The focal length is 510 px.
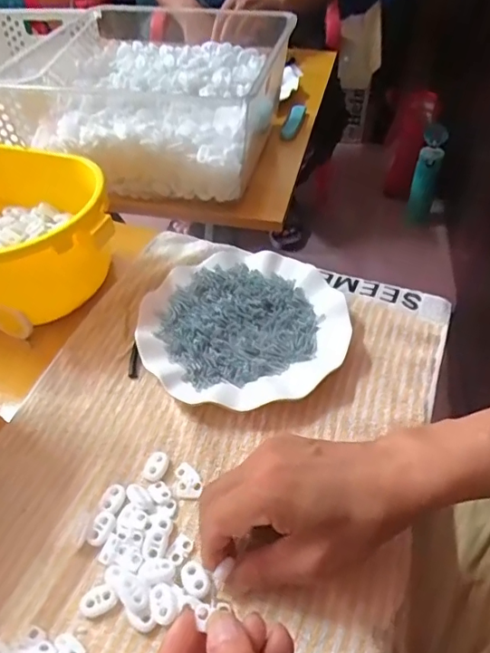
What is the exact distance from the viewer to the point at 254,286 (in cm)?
48.7

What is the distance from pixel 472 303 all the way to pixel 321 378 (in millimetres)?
1186

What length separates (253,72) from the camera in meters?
0.71

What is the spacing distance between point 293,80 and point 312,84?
7.4 centimetres

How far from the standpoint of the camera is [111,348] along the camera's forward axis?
0.46m

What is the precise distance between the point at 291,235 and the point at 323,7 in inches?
21.16

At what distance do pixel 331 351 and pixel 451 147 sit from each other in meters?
1.24

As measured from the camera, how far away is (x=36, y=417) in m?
0.41

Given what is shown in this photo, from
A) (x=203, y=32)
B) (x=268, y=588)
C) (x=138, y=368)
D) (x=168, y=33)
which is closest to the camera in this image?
(x=268, y=588)

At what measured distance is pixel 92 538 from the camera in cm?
33.6

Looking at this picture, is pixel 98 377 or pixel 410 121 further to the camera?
pixel 410 121

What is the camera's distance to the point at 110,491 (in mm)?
359

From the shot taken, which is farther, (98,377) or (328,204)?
(328,204)

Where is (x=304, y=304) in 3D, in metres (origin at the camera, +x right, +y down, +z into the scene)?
(0.055, -0.020, 0.473)

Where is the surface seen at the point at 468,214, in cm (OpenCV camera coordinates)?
(68.0, -34.1, 155.5)

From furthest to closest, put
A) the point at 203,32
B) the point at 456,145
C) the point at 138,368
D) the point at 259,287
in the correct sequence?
the point at 456,145
the point at 203,32
the point at 259,287
the point at 138,368

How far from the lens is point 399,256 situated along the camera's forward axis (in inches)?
62.83

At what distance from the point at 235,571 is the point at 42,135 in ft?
1.77

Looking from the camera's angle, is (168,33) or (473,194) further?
(473,194)

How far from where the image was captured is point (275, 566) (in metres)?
0.29

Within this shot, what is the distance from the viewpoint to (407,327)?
1.551 ft

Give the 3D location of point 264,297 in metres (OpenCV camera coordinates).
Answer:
(0.019, -0.027, 0.479)

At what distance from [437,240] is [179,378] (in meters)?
1.39
